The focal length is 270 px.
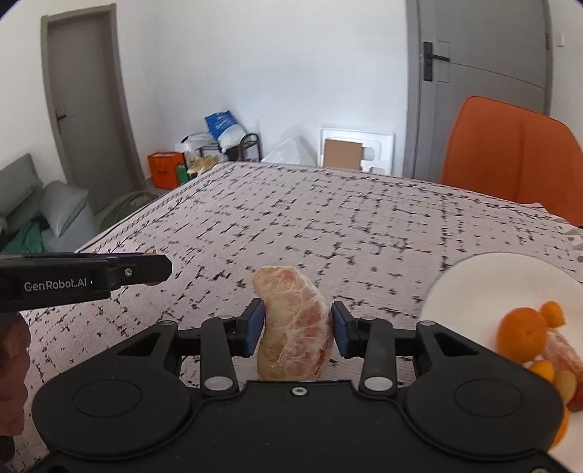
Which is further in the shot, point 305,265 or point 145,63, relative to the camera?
point 145,63

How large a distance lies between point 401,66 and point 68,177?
2575 millimetres

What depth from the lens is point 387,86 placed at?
1.261 m

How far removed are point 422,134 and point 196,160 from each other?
62.11 inches

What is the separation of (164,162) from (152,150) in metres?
0.366

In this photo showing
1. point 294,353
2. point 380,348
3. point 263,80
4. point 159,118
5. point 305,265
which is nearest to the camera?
point 380,348

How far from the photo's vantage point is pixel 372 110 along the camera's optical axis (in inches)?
54.24

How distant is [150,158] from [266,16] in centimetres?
159.6

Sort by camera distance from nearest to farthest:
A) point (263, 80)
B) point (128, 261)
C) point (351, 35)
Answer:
point (128, 261) → point (351, 35) → point (263, 80)

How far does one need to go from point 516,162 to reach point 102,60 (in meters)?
2.957

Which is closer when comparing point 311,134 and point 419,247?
point 419,247

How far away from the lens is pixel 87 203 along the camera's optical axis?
1.162 meters

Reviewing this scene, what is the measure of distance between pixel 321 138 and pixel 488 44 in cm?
117.2

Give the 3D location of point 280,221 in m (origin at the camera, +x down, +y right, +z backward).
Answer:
(-0.023, -0.022, -0.316)

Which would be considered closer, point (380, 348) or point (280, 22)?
point (380, 348)

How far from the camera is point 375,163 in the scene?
1519 mm

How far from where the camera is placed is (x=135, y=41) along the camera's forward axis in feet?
5.359

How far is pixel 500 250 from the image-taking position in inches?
9.41

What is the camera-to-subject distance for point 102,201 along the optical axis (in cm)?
203.1

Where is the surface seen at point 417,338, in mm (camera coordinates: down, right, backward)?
(33, 40, -81)

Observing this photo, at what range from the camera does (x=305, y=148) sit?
62.46 inches

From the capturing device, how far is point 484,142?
0.482 metres

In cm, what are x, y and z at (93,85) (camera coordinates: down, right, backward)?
(-139.6, -183.8, -160.4)
